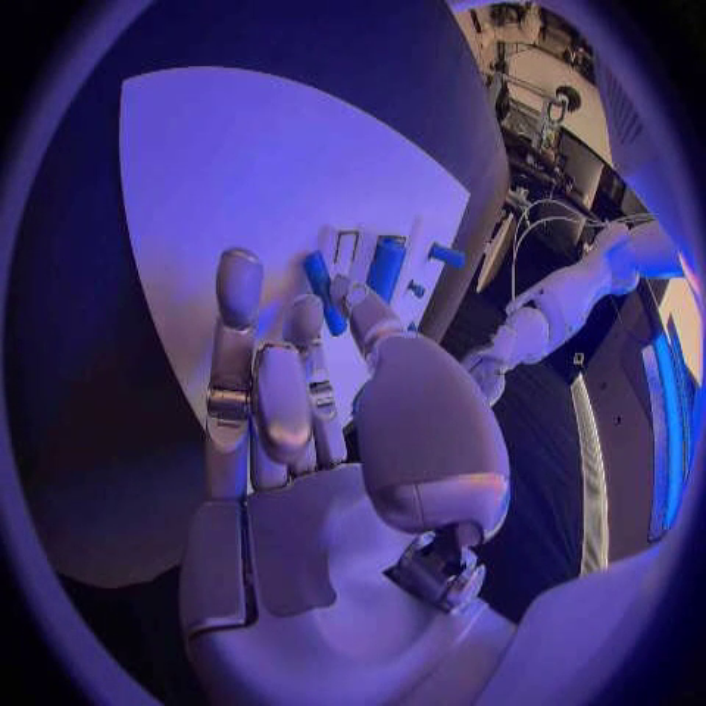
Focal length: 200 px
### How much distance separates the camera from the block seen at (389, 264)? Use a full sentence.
The camera is separated from the block seen at (389, 264) by 5.7 in.

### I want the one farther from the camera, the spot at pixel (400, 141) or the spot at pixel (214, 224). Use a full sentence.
Comparing the spot at pixel (400, 141) with the spot at pixel (214, 224), the object at greater depth is the spot at pixel (400, 141).

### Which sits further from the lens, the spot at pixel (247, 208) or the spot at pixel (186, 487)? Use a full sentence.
Comparing the spot at pixel (247, 208) and the spot at pixel (186, 487), the more distant object is the spot at pixel (186, 487).

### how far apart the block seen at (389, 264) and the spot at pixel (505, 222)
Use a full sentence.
Measured in 3D, the distance from the block seen at (389, 264) to the spot at pixel (505, 222) is 68.1 in.

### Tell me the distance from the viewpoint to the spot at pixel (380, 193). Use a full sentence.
The distance between the lens and the spot at pixel (380, 193) is 5.4 in.

